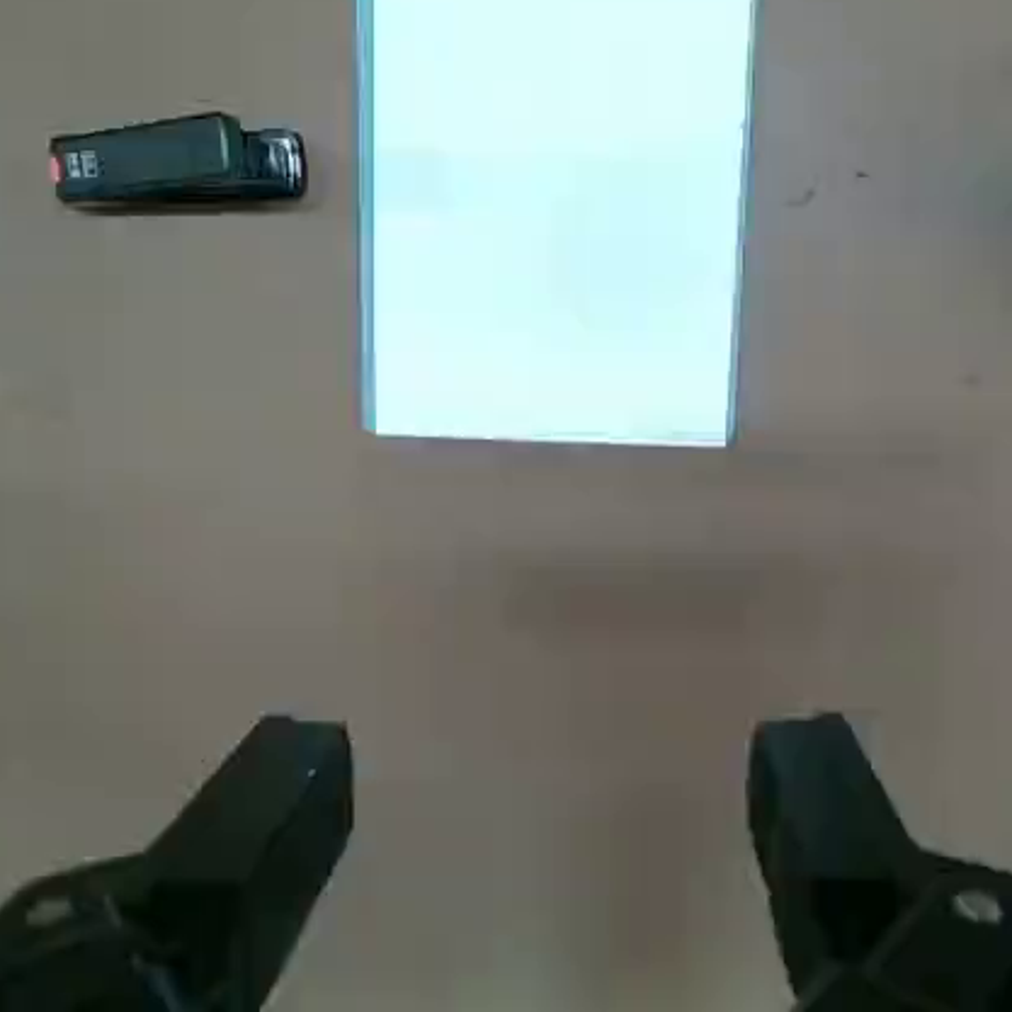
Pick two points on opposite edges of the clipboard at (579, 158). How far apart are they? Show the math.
Physical size ~ 22.1 cm
Edge pixels: (359, 152), (747, 164)
Size in the image = sqrt((747 - 359)**2 + (164 - 152)**2) = 388 px
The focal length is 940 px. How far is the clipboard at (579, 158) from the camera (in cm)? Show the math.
Depth = focal length * physical size / size in the image = 940 * 22.1 / 388 = 53.5 cm
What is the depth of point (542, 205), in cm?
53.7
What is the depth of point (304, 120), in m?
0.534
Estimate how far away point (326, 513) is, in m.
0.577
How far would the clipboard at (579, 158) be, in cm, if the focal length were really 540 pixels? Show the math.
Depth = focal length * physical size / size in the image = 540 * 22.1 / 388 = 30.8 cm
